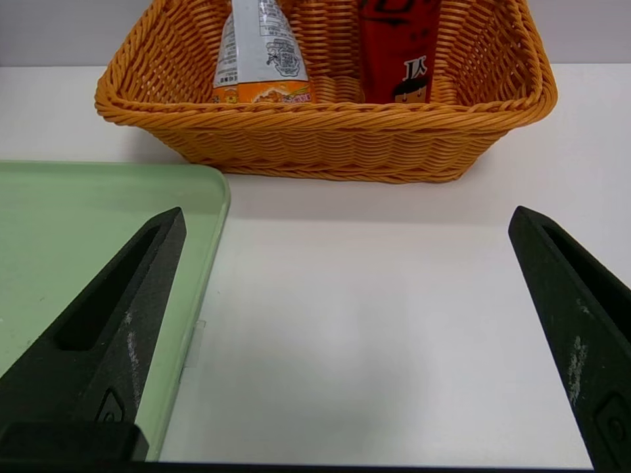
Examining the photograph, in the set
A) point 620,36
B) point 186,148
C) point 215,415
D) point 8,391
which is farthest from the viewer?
point 620,36

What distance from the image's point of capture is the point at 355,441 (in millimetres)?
223

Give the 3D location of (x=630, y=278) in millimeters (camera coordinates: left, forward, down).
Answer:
(-204, 278, 27)

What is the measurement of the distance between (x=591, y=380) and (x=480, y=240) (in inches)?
8.81

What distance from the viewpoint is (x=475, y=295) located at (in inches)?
10.81

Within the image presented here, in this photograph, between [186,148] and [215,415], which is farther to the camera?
[186,148]

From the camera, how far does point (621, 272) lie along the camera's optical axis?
280 mm

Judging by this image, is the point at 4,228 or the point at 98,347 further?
the point at 4,228

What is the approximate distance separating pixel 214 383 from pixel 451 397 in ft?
0.440

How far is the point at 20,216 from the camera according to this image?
1.087 feet

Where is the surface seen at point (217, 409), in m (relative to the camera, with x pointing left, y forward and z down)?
(0.055, 0.236, 0.097)

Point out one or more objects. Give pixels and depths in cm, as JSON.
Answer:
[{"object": "orange basket", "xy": [332, 138], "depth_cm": 27.9}]

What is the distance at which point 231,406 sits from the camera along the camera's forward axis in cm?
23.7

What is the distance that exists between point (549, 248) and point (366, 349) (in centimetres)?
16.6

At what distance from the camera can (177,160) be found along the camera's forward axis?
36.5cm

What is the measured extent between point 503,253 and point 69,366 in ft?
0.918

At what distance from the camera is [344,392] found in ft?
0.786

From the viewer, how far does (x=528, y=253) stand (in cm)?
11.5
